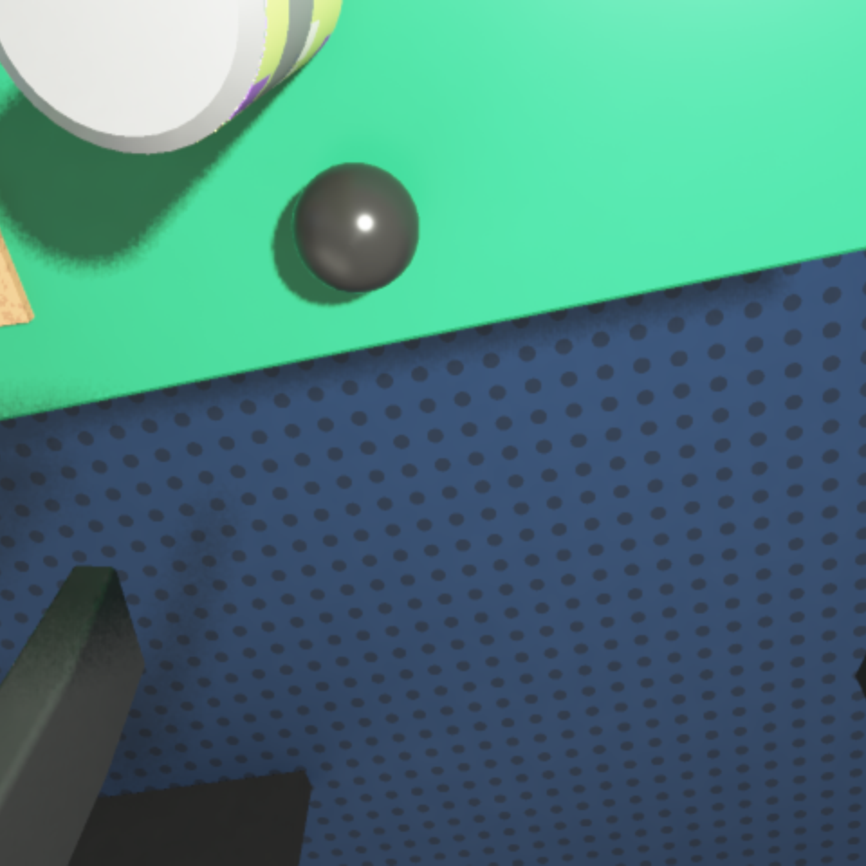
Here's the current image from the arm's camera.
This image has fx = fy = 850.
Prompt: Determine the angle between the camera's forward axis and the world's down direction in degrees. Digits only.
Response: 30

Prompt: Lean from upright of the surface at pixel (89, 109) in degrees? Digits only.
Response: 90

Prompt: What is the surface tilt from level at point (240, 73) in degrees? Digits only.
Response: 45

